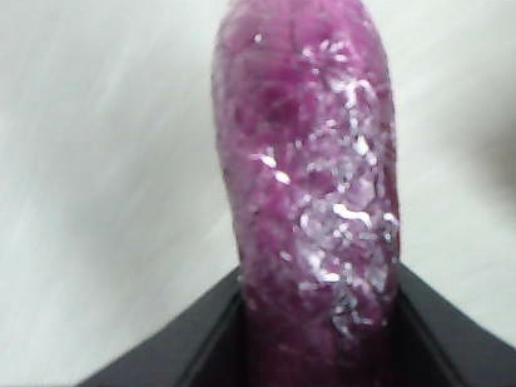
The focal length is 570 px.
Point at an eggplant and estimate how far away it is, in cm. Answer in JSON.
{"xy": [311, 201], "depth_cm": 9.4}
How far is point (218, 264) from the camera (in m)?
0.391
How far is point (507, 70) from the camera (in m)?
0.438
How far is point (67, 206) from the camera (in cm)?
41.0
